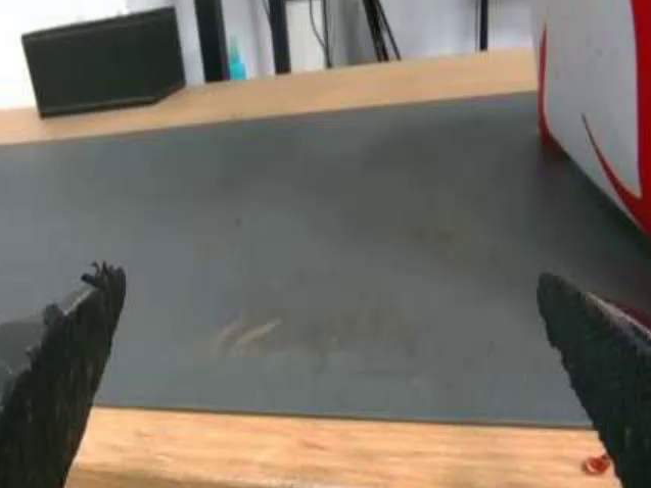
what's the real distance the spot at pixel (635,96) to the spot at pixel (262,12)
Roughly is fine. Tell me briefly.
Answer:
Roughly 149 cm.
what's the real distance the spot at pixel (612,236) to the spot at pixel (119,431)
Roughly is fine. Tell me briefly.
Answer:
Roughly 26 cm.
what's the real distance the spot at pixel (172,346) to the spot at pixel (372,426)
Roughly is fine. Tell me briefly.
Answer:
Roughly 11 cm.
Give me the range from the camera to the spot at pixel (262,12). Roughly is fine. Tell me briefly.
Answer:
It's 157 cm away.
Depth to the spot at pixel (635,96), please. Roughly is fine. Tell me briefly.
Answer:
Close to 21 cm.
Let me know the depth of the spot at pixel (119,431). Roughly is fine. Tell me briefly.
Answer:
Close to 20 cm.
Need to know the nearer one: the spot at pixel (467,136) or the spot at pixel (172,346). Tell me briefly.
Answer:
That's the spot at pixel (172,346).
Determine whether the spot at pixel (372,426) or the spot at pixel (612,236) is closer to the camera. Tell me briefly.
Answer:
Closer: the spot at pixel (372,426)
